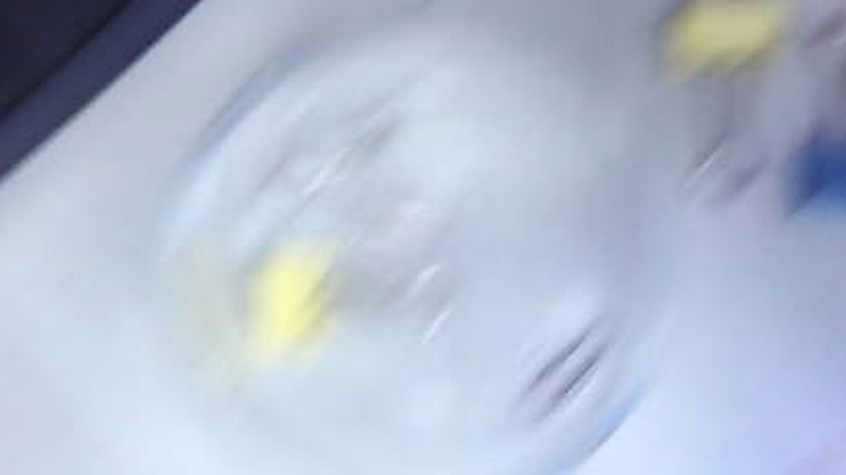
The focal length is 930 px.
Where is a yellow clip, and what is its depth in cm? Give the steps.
Position in the image: (722, 31)
Edges: (666, 36), (784, 30)
Apparent span = √((784 - 666)² + (36 - 30)²) = 118 px
Real span ≈ 2.9 cm
Distance = focal length × real span / apparent span = 930 × 2.9 / 118 = 22.9 cm
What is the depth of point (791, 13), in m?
0.235
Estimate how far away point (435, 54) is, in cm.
24.2
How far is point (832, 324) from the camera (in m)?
0.234
